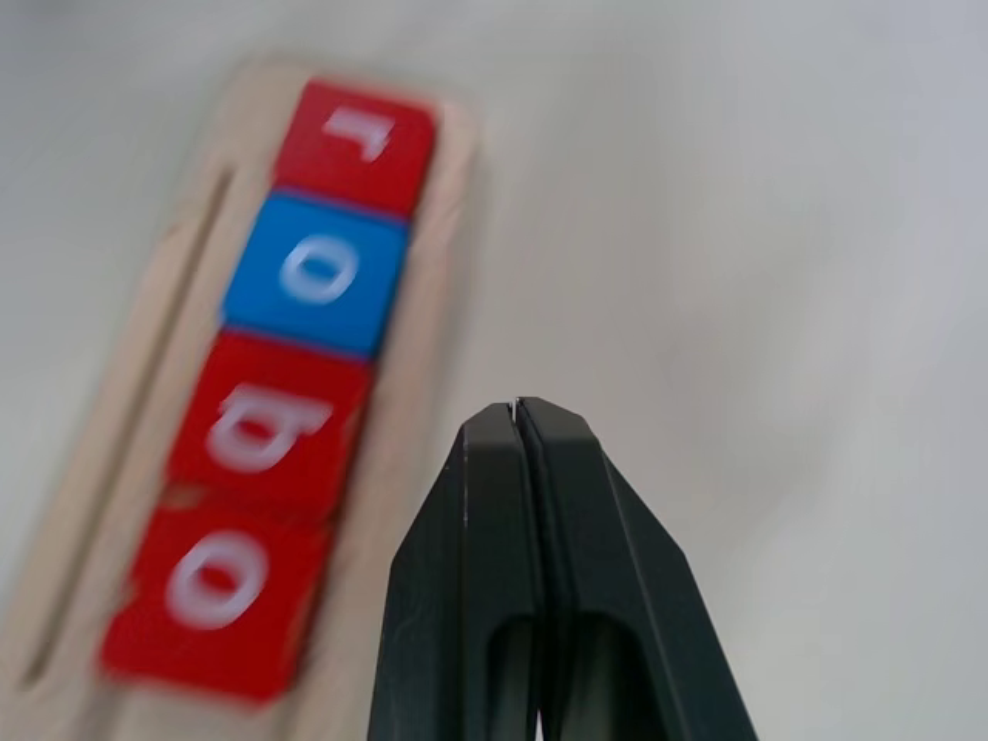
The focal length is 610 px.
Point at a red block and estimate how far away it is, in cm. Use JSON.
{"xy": [355, 147], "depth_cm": 13.8}
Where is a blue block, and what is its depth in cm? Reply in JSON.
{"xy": [317, 274], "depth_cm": 12.7}
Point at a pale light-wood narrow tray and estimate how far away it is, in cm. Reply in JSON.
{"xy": [128, 417], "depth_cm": 11.6}
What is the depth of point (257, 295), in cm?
12.5
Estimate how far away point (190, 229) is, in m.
0.131
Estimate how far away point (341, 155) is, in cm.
13.7
